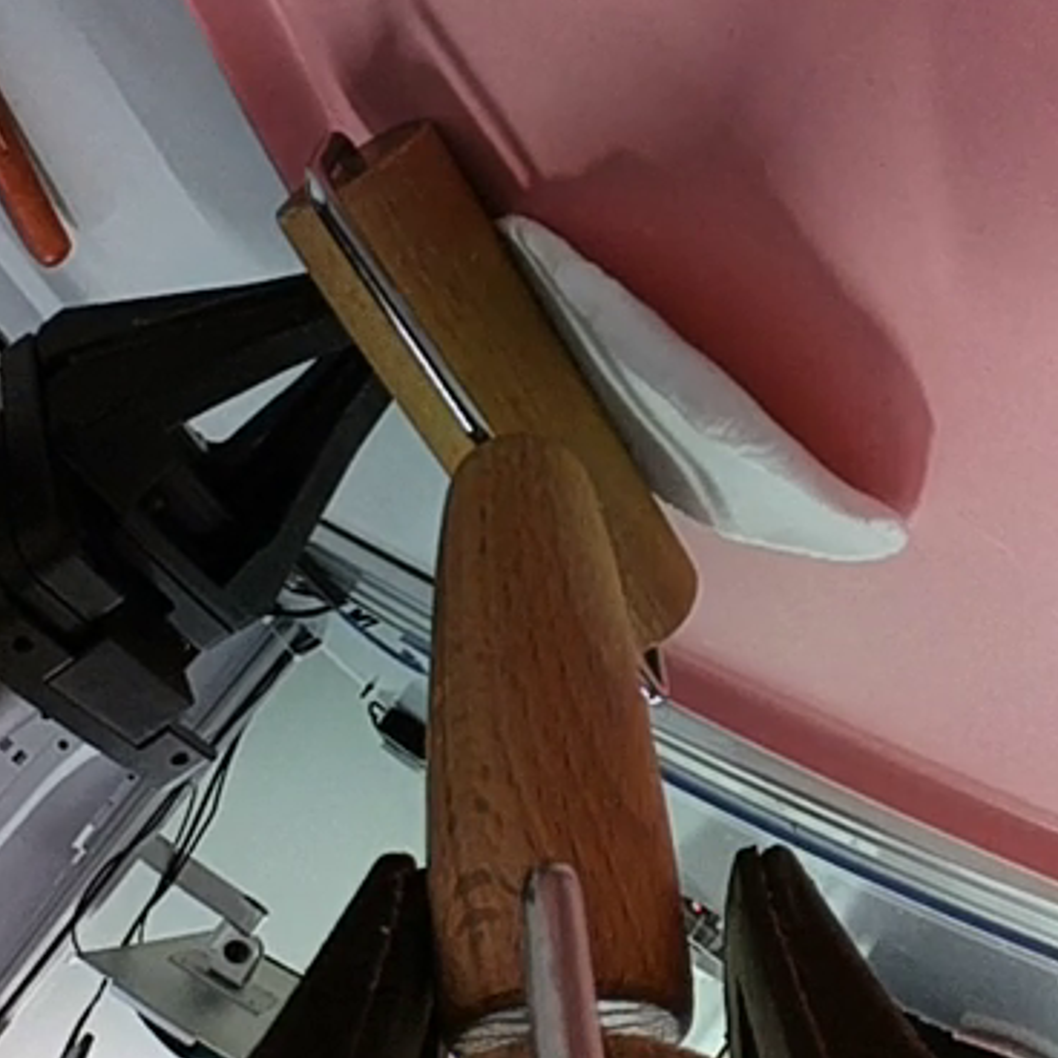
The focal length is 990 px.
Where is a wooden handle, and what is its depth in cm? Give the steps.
Position in the image: (541, 731)
Edge pixels: (431, 743), (648, 724)
Span in pixels = √((648 − 431)² + (743 − 724)²) = 218 px
Actual span ≈ 2.4 cm
Depth = focal length × actual span ÷ span in pixels = 990 × 2.4 ÷ 218 = 10.9 cm
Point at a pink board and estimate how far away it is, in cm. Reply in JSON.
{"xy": [1039, 70], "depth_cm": 8.6}
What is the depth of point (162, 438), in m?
0.176
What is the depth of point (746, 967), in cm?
7.3
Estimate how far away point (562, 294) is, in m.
0.154
